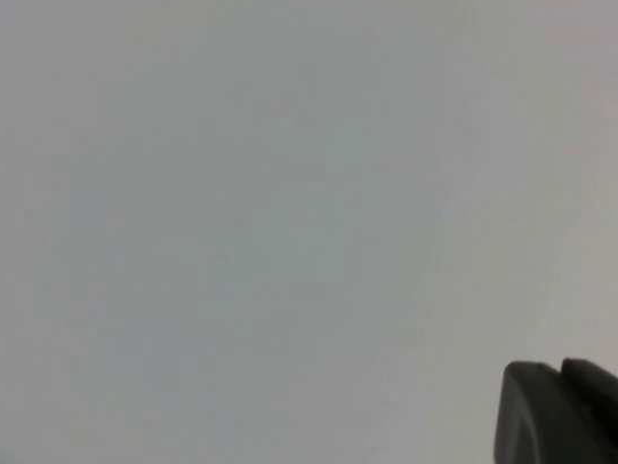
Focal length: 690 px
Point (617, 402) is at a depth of 9.9 cm.
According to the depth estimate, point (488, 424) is 50.0 cm from the camera.
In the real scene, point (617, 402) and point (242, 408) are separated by 42.4 cm, point to point.
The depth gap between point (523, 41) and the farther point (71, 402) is 11.6 cm.
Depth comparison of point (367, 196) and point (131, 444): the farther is point (131, 444).
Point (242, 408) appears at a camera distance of 50.0 cm.
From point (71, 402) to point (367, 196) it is 26.0 cm.
